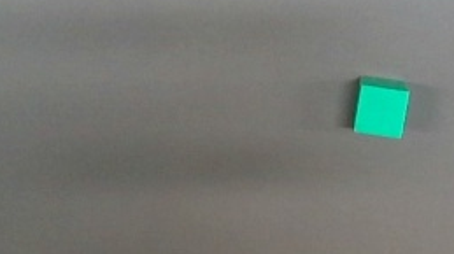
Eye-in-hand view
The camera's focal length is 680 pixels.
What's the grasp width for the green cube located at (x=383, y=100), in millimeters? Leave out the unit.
34
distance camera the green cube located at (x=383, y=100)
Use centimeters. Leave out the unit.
48.9
